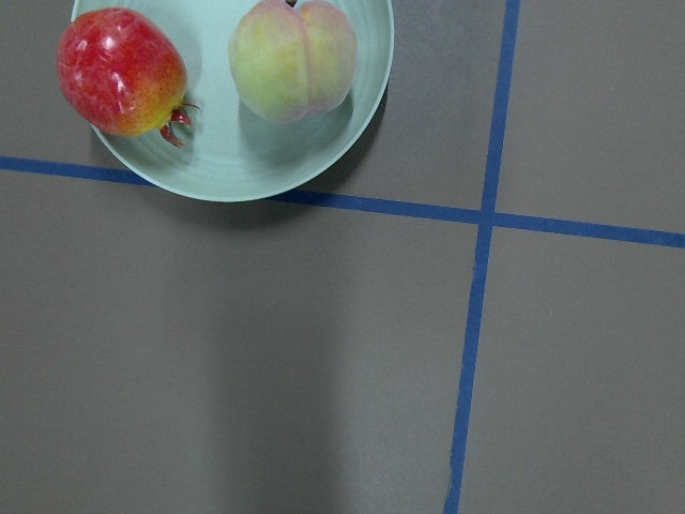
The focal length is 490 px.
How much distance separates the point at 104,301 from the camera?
379mm

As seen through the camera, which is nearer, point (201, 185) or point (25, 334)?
point (201, 185)

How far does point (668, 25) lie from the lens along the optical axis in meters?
0.36

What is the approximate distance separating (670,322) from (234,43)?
356 millimetres

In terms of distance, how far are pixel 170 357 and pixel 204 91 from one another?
7.93 inches

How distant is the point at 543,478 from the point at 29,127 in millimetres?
470

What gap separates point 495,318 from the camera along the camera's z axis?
0.36 metres

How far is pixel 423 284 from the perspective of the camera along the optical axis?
0.37 m

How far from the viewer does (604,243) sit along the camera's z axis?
1.177 feet

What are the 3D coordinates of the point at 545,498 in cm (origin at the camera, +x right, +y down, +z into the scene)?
(14.9, 17.9, 36.2)

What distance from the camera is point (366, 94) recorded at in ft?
1.13

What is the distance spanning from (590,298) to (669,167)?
11.0 centimetres

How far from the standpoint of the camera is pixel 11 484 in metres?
0.38

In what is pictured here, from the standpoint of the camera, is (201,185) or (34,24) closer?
(201,185)

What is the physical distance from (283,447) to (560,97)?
0.33 metres

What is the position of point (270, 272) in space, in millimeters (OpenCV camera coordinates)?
(-55, 13, 372)

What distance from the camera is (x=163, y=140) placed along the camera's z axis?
1.201 ft

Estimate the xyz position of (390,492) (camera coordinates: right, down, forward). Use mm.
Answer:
(35, 177, 368)

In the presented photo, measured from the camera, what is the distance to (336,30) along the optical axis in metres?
0.30

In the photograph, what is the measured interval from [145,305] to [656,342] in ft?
1.25
